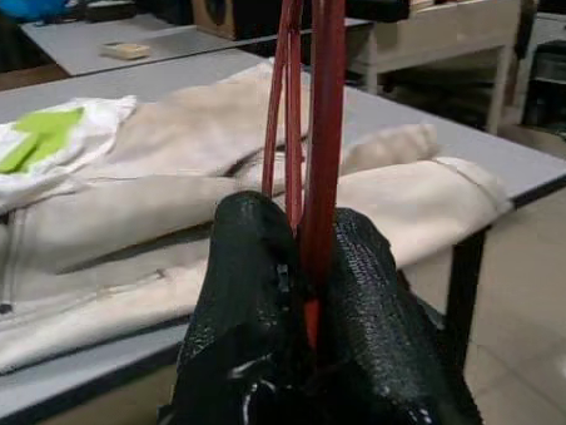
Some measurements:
pixel [110, 369] camera range (cm):
28.4
pixel [395, 266] observed depth (cm):
7.5
farther from camera (pixel [527, 179] vs pixel [411, 245]):
pixel [527, 179]
far object pixel [11, 400] vs pixel [432, 215]:
pixel [432, 215]
lens-to-pixel [174, 248] distance (cm):
35.2
measured distance pixel [11, 400] to pixel [527, 179] (cm):
43.6
